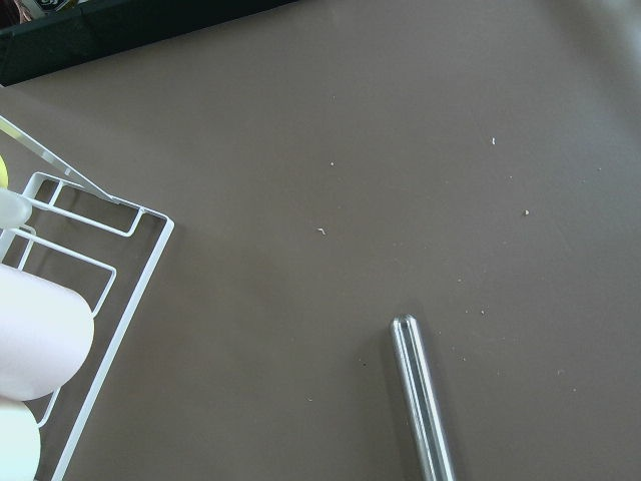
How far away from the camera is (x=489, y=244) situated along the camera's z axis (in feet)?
1.302

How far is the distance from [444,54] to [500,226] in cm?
17.6

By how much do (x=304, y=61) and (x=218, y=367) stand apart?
0.955 feet

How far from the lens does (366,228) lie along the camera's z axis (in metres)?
0.402

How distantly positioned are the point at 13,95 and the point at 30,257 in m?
0.166

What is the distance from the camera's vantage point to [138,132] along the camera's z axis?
0.431 m

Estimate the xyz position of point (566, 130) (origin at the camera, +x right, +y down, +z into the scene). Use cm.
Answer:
(22.3, -10.2, 42.3)

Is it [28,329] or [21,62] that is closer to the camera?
[28,329]

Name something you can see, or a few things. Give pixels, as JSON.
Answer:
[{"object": "white wire rack", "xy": [132, 299]}]

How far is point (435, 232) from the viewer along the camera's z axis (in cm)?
40.0

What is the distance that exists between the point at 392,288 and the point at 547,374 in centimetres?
13.9

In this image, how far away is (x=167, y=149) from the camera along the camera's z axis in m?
0.426

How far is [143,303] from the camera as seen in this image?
0.390 meters

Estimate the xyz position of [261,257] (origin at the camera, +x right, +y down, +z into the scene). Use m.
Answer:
(-0.050, 0.012, 0.398)

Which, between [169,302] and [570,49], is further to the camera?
[570,49]

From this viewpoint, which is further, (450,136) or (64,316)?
(450,136)

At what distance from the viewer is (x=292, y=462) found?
35.6 centimetres

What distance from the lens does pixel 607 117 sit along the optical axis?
42.5 centimetres
